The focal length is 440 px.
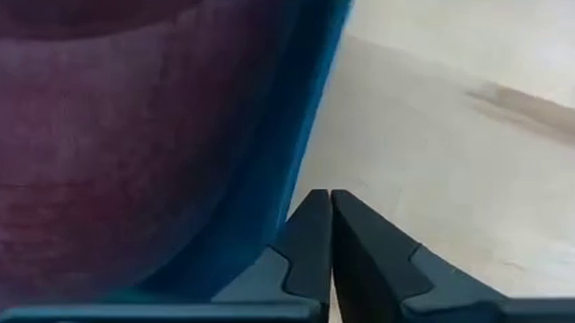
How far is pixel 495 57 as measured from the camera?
0.15 meters

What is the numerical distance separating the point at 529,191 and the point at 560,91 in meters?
0.04

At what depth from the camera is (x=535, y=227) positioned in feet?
0.49

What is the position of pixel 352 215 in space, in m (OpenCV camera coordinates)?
(0.013, 0.011, 0.088)

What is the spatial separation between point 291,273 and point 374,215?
0.03 m

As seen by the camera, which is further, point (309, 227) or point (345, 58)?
point (345, 58)

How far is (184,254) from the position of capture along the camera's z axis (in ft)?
0.52

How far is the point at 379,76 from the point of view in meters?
0.15

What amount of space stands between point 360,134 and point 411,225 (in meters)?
0.04

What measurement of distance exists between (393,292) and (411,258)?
0.036 feet

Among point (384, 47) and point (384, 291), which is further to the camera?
point (384, 47)

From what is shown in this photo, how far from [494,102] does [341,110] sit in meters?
0.05

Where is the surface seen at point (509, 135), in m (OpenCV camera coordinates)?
(0.077, -0.009, 0.151)

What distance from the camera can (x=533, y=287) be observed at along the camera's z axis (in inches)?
5.87

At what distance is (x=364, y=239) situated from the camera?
78 millimetres

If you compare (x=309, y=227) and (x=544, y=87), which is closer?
(x=309, y=227)

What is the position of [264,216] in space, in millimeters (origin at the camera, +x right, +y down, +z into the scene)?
(-8, 19, 153)

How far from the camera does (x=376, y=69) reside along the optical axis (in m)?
0.15

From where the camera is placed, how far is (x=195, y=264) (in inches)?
6.15

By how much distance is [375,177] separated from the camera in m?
0.15
